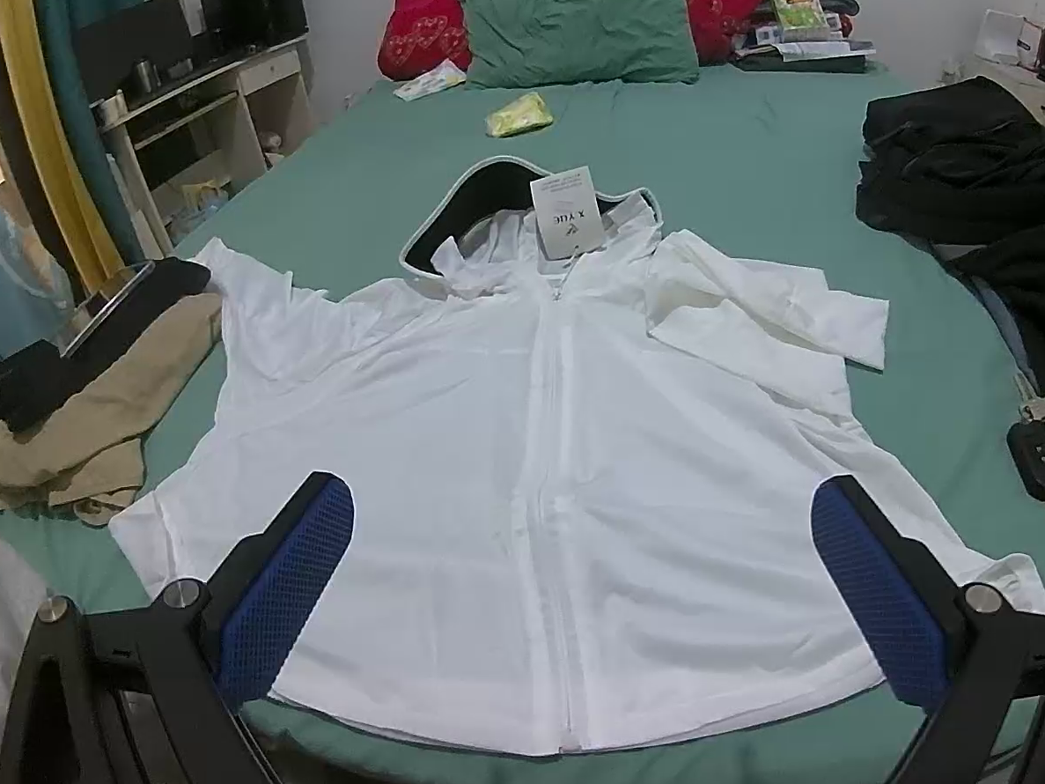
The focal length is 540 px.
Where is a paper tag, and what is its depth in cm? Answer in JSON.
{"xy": [566, 223], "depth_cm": 53.1}
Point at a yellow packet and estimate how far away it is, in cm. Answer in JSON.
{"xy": [519, 114], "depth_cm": 91.9}
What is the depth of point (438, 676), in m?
0.23
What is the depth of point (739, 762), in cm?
18.8
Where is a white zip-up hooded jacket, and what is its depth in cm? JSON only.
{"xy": [553, 447], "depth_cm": 35.7}
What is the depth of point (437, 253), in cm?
53.1
